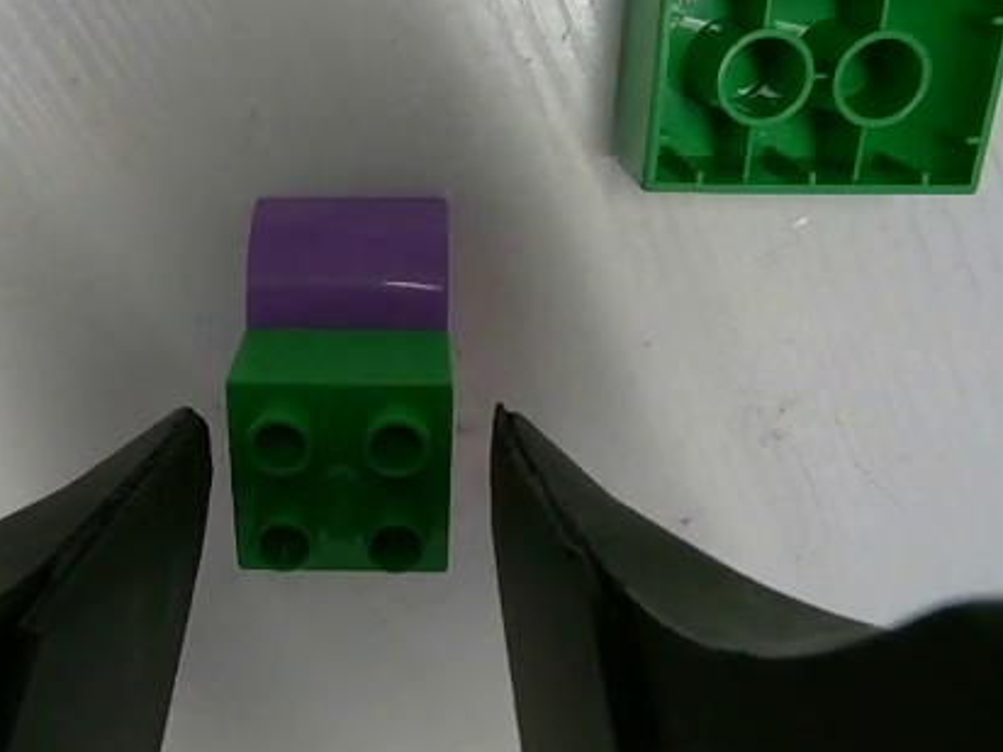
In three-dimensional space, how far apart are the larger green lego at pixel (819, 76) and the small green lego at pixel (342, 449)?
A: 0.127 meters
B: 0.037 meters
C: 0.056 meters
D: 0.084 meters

D

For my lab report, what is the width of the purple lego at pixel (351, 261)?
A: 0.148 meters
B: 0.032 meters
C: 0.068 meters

B

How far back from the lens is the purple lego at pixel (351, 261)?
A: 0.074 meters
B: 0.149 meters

B

